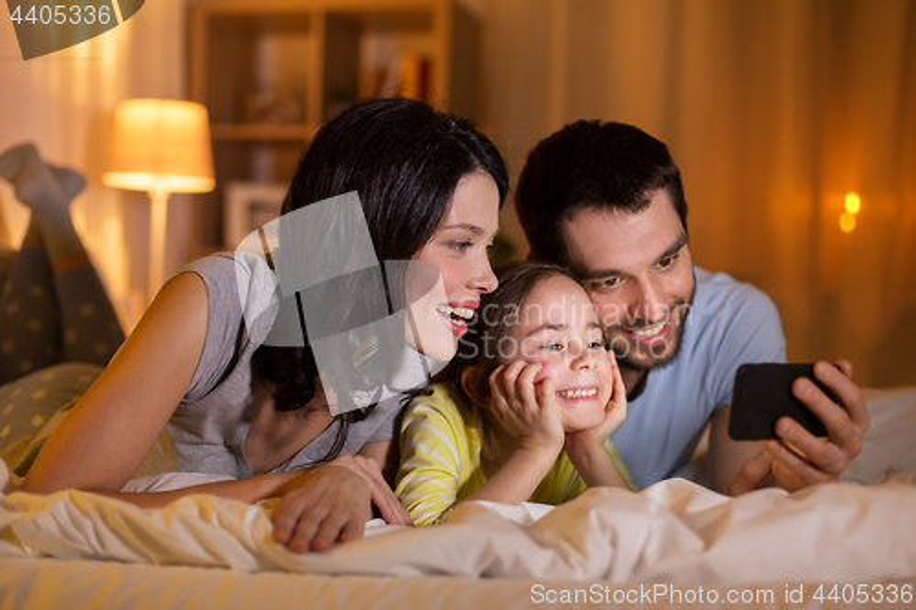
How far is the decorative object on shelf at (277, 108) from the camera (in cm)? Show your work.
Edge pixels: (245, 105), (303, 108)
Real size: about 24.0 cm
Apparent size = sqrt((303 - 245)^2 + (108 - 105)^2) = 58 px
Focal length: about 690 px
Distance from the camera = focal length * real size / apparent size = 690 * 24.0 / 58 = 285.5 cm
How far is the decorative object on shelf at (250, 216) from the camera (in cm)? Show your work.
Edge pixels: (235, 181), (235, 248)
Real size: about 27.7 cm
Apparent size = 248 - 181 = 67 px
Distance from the camera = focal length * real size / apparent size = 690 * 27.7 / 67 = 285.3 cm
